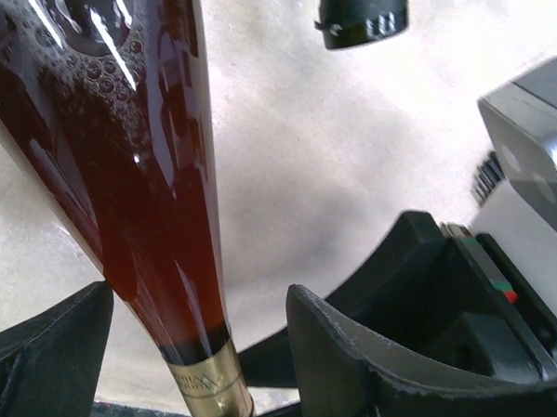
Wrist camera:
Q: Side offset from my fingertips to the wine bottle?
A: 2.5 cm to the left
Q: the gold cap at (212, 385) or the black cap at (360, 22) closer to fingers
A: the gold cap
Q: How far in the gripper's pointing direction does the wine bottle lie beyond the fingertips?
A: 0.9 cm
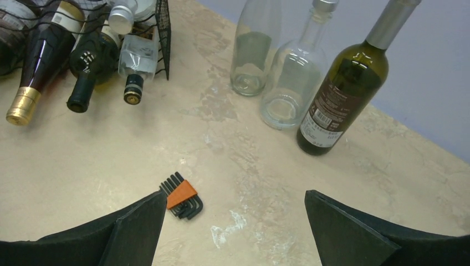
Q: Side offset from my fingertips to the wine bottle at (358, 72)?
A: 15.9 cm to the right
Q: How far in the gripper's pointing direction does the black cap at (134, 82) lie beyond the fingertips?
A: 29.0 cm
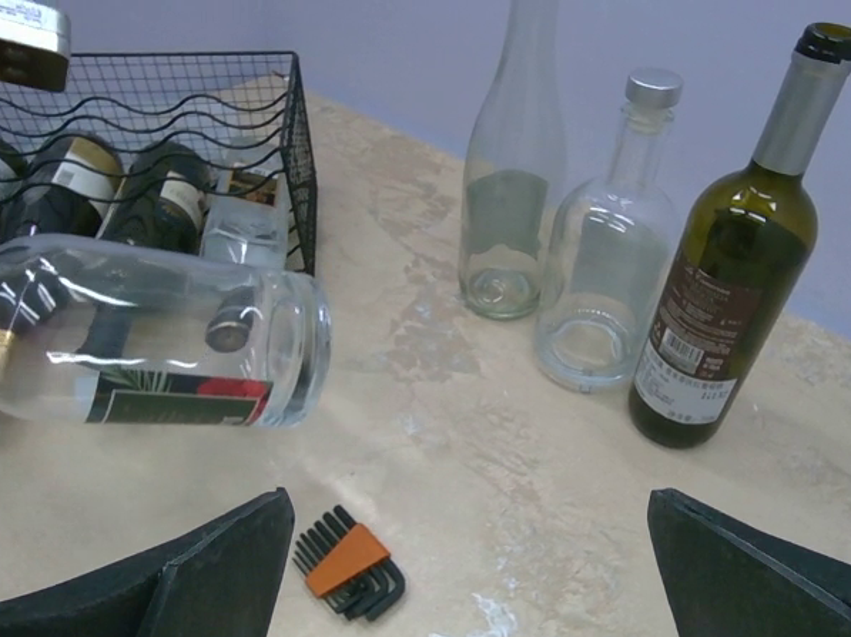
Q: Side offset from my fingertips to the black cap at (831, 42)?
A: 17.2 cm to the right
Q: How far in the gripper's pointing direction does the olive-green wine bottle lie beyond the fingertips?
A: 21.2 cm
